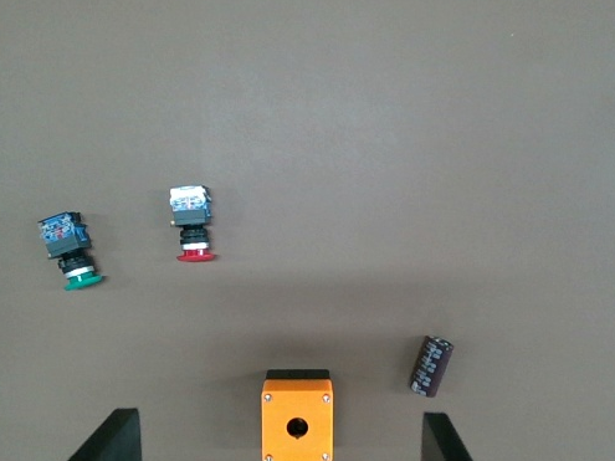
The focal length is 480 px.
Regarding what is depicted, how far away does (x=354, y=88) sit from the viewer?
1.690ft

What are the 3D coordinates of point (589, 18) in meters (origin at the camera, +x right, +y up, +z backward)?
(0.301, 0.227, -0.512)

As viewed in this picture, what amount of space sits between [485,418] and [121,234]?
463mm

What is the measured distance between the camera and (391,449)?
54.9cm

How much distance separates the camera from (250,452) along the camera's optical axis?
547mm

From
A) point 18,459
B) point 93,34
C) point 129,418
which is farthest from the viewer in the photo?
point 18,459

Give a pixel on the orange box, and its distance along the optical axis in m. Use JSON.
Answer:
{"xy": [297, 416], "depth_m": 0.483}

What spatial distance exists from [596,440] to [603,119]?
37.2 centimetres

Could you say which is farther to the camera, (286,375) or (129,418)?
(286,375)

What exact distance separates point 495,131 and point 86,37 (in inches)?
17.43

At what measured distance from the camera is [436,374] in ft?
1.697

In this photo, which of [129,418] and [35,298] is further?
[35,298]

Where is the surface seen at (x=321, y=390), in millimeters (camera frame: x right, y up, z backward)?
(14, -163, -483)

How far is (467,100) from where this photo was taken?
0.517 m

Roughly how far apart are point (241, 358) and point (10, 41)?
413 millimetres

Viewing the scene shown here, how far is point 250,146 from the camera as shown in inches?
20.44

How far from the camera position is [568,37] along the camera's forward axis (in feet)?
1.683

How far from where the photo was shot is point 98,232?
52.4cm
